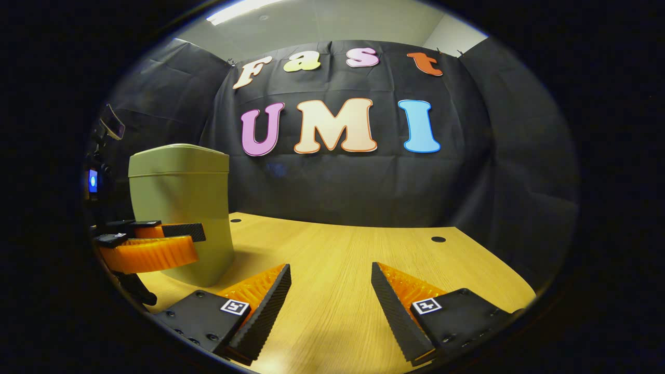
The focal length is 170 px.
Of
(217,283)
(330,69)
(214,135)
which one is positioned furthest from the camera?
(214,135)

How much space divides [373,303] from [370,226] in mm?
485

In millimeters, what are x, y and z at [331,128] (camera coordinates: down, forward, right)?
(-319, 680, 5)

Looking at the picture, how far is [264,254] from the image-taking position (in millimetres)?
421

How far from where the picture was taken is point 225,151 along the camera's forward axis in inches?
32.99

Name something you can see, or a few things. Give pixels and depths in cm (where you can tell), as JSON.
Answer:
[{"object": "table", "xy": [337, 249], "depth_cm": 48.2}, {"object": "bin", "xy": [182, 218]}]

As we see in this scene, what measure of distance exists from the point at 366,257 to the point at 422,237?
0.278 meters

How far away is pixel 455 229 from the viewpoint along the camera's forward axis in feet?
1.890

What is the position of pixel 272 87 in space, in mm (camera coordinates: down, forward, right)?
(-681, 712, -331)

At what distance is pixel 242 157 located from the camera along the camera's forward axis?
809 millimetres

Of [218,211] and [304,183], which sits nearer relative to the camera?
[218,211]

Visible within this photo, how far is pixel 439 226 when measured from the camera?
2.062 ft

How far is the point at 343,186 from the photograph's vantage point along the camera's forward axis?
704mm

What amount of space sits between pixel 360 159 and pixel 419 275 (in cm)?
53.8

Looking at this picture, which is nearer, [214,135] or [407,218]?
[407,218]

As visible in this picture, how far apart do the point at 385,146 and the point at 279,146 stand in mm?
491

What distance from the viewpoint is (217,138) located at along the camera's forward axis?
822 millimetres

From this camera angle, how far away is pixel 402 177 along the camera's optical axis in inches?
25.24
